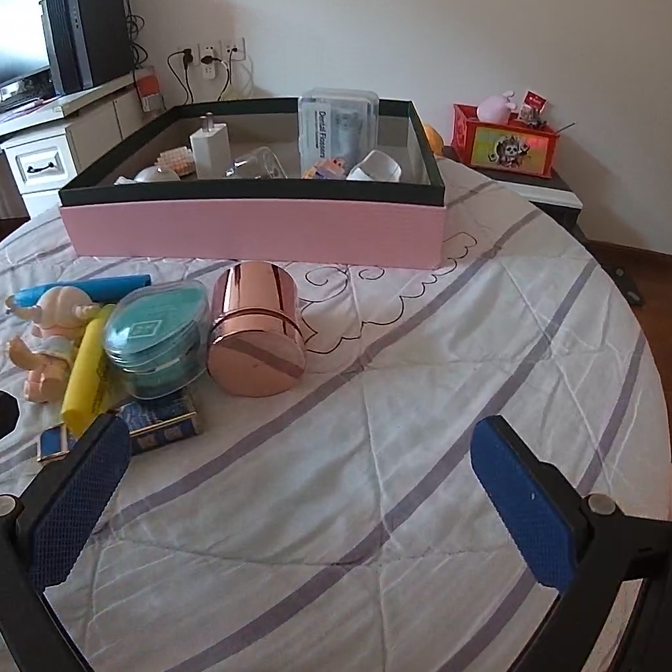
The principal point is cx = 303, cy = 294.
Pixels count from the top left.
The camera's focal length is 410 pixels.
Operator: What translation vector, in centimetres, points from the camera to the rose-gold cylinder? Axes: x forward, y right, z up.
Robot: (17.2, -1.8, -0.9)
Operator: Relative to the camera, what is the 3D location of the white charger? Give three values in centimetres along the axes x forward, y right, z up.
Robot: (34.6, -8.0, 14.4)
Operator: What are the coordinates, in centimetres, of the floss pack in a camera-centered frame with axes x forward, y right, z up?
Robot: (28.7, 2.8, 13.5)
